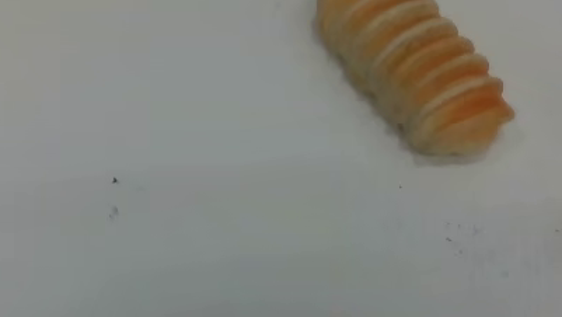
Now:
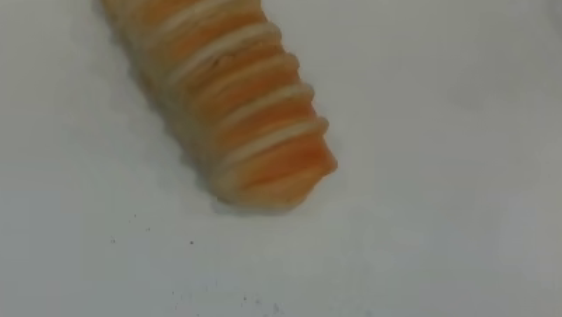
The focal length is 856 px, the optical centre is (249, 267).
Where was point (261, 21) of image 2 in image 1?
[440, 18]
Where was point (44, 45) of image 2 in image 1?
[279, 74]
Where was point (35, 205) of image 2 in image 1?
[284, 173]
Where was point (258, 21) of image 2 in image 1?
[438, 18]
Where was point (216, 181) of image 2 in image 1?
[416, 133]
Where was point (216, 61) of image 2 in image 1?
[407, 43]
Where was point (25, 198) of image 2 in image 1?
[276, 169]
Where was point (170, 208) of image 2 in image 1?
[382, 167]
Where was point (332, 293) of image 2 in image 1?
[521, 215]
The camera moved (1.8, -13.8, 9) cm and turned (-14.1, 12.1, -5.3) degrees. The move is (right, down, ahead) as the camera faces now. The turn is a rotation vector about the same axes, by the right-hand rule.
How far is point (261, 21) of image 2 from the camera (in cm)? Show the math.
In image 1: (440, 18)
Lens distortion: small
With the camera's turn undone = (440, 18) rotated by (14.1, -12.1, 5.3) degrees = (300, -210)
Disparity in y = -210 - 21 = -231 px
Pixels from centre = -210 - 267 = -477 px
Depth = (focal length · move down - pixels from centre · move ahead) / disparity = (856 · (-13.8) - (-477) · 9) / (-231) = (-11812.8 - (-4293)) / (-231) = -7519.8 / (-231) = 32.6 cm
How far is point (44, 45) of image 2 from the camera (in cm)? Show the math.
In image 1: (279, 74)
Lens distortion: small
With the camera's turn undone = (279, 74) rotated by (14.1, -12.1, 5.3) degrees = (121, -175)
Disparity in y = -175 - 45 = -220 px
Pixels from centre = -175 - 267 = -442 px
Depth = (focal length · move down - pixels from centre · move ahead) / disparity = (856 · (-13.8) - (-442) · 9) / (-220) = (-11812.8 - (-3978)) / (-220) = -7834.8 / (-220) = 35.6 cm
